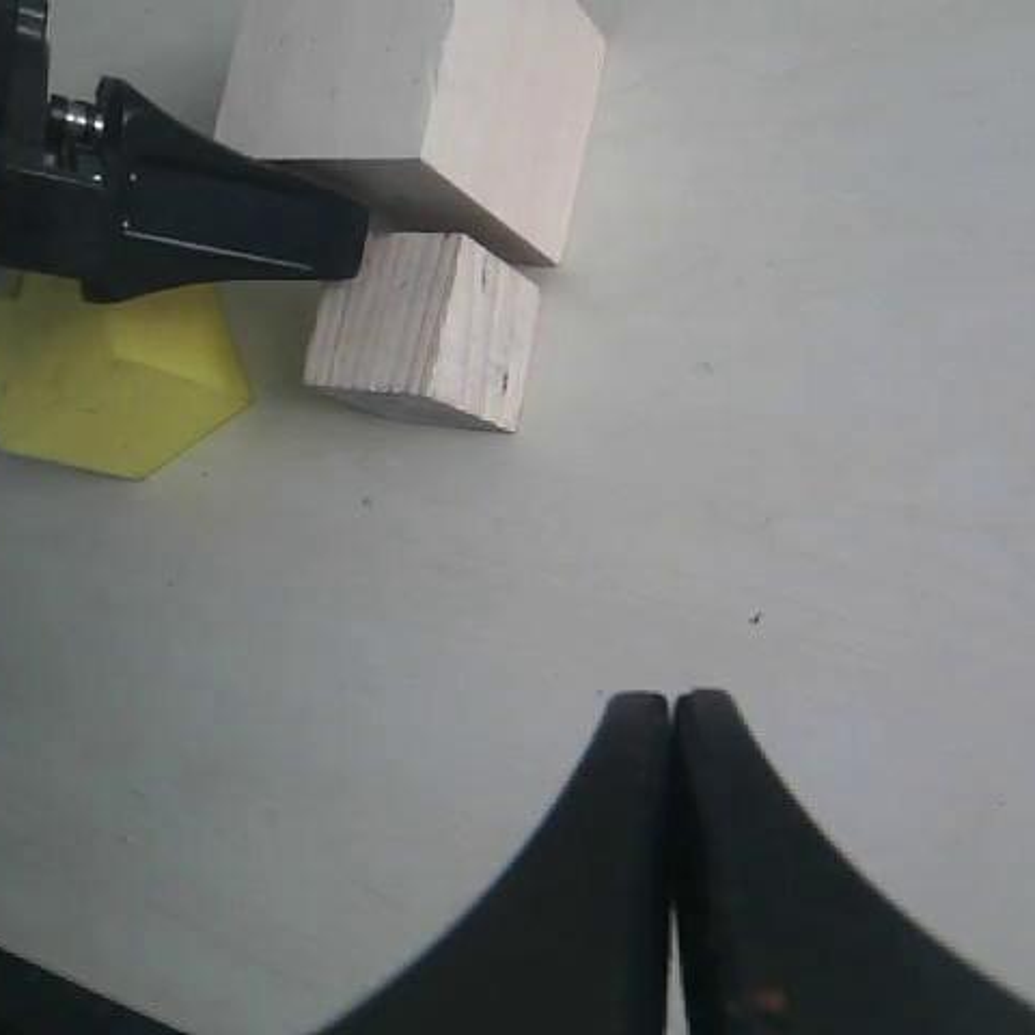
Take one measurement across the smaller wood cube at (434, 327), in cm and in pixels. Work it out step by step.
Real size ~ 6.6 cm
Opposite edges: (320, 310), (533, 343)
Apparent size = sqrt((533 - 320)**2 + (343 - 310)**2) = 216 px
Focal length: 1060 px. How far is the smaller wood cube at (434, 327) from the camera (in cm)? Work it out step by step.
Distance = focal length * real size / apparent size = 1060 * 6.6 / 216 = 32.4 cm
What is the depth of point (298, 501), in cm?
37.9
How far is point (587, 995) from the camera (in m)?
0.064
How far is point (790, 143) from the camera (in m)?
0.327
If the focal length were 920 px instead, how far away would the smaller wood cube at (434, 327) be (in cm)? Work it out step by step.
Distance = focal length * real size / apparent size = 920 * 6.6 / 216 = 28.1 cm
